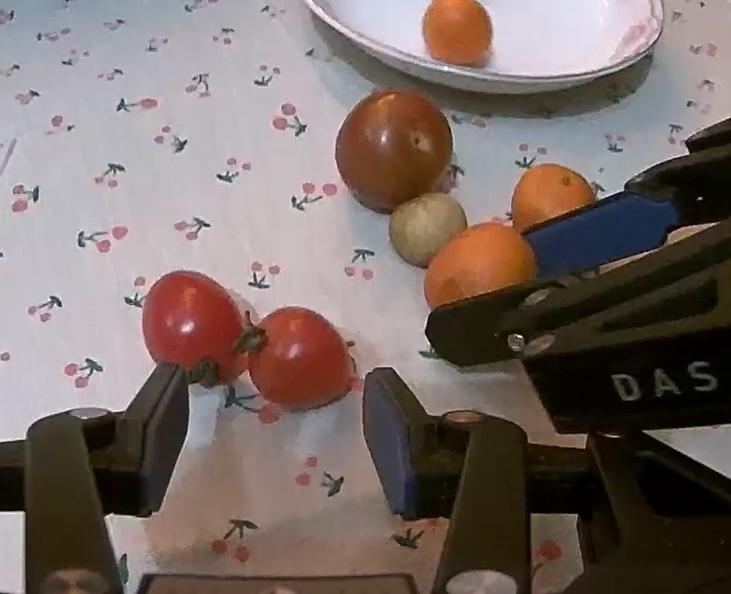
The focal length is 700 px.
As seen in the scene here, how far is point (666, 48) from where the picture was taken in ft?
1.090

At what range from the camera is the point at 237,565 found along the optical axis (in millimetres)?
175

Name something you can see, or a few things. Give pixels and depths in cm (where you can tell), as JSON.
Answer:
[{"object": "white flowered plate", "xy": [626, 44]}, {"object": "small tan fruit", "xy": [426, 230], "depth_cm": 22.8}, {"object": "dark red plum", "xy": [393, 149], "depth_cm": 23.0}]

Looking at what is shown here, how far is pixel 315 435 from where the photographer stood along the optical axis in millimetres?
202

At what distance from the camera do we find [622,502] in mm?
80

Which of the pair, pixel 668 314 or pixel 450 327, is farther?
pixel 450 327

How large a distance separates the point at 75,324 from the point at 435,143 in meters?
0.138

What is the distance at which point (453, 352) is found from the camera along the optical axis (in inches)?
7.67

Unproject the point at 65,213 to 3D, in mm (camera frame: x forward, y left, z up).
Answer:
(246, 114, 31)

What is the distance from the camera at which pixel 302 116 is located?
0.934ft

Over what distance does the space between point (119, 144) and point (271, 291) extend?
0.099 metres

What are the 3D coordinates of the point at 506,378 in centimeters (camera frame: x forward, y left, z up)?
(21.7, -4.5, -2.6)

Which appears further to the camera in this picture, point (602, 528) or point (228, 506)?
point (228, 506)

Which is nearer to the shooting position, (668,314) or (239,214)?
(668,314)

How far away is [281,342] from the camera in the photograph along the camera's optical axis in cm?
19.2

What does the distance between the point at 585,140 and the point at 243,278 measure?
0.156 meters

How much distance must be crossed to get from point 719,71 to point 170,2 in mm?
299

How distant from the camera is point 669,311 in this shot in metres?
0.111
